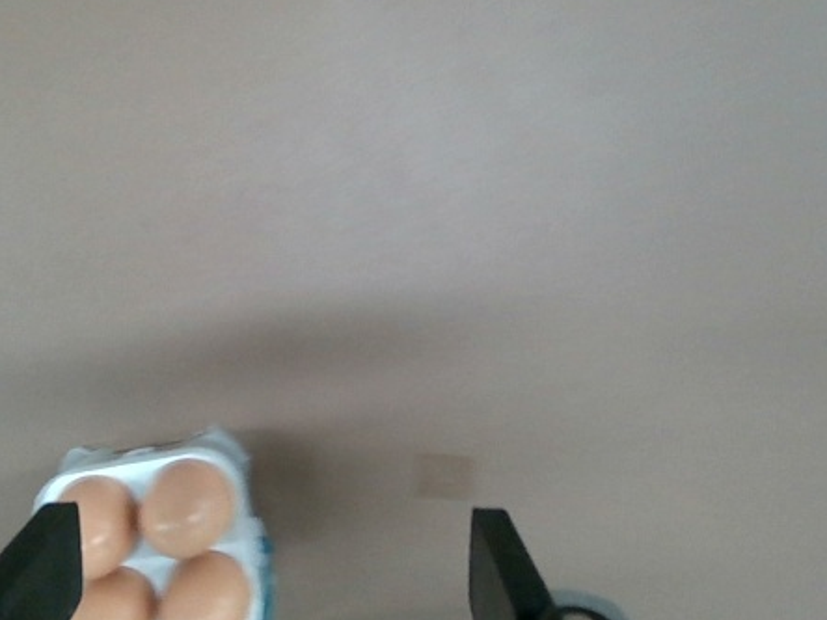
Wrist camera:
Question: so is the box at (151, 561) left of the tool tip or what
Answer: Yes

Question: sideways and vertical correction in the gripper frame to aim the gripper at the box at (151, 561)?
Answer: 7.2 centimetres left, then 10.1 centimetres down

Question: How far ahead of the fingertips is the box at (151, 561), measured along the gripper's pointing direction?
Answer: 16.8 centimetres

